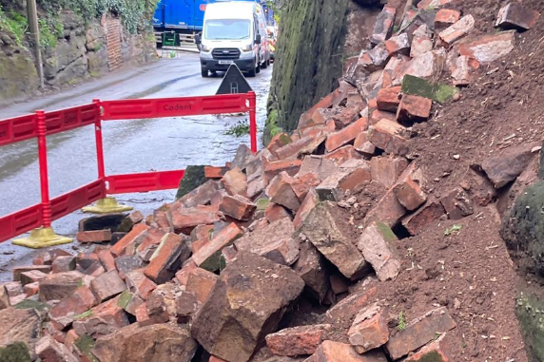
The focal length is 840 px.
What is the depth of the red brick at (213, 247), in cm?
527.0
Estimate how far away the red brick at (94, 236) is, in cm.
853.9
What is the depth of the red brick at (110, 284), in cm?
574.6
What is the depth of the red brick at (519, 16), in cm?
562.5
